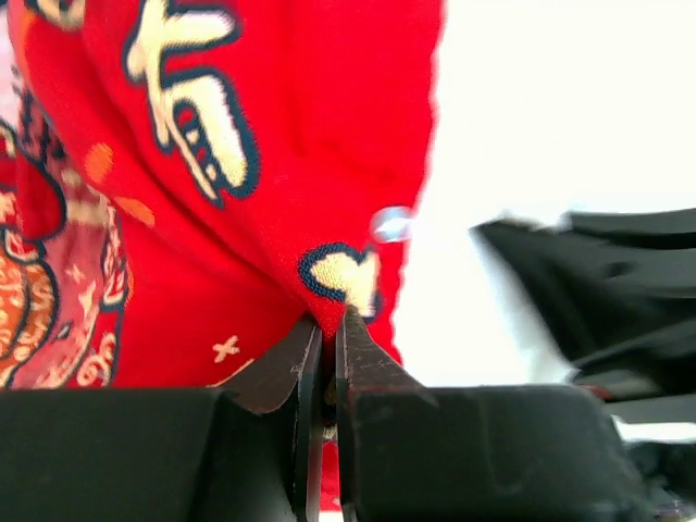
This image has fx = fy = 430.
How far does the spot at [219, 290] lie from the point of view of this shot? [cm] approximately 16.0 cm
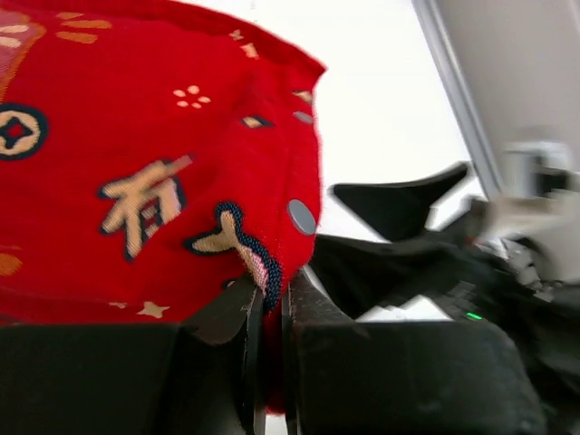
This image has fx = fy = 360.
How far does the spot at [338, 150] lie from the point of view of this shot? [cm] approximately 48.5 cm
